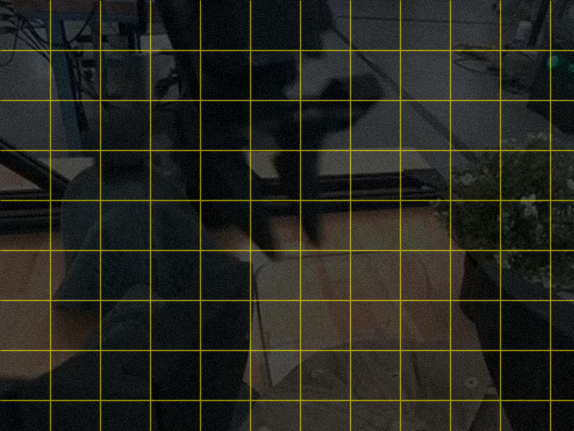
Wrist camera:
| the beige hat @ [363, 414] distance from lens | 27.7 cm |
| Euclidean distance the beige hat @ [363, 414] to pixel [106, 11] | 187.1 cm |
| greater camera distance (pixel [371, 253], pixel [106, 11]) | Pixel [106, 11] |
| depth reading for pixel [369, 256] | 64.4 cm |
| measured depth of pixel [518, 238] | 44.0 cm |
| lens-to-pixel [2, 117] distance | 261.7 cm |
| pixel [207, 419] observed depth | 7.9 cm |
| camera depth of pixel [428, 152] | 278.1 cm |
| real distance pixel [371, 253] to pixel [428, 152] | 229.2 cm |
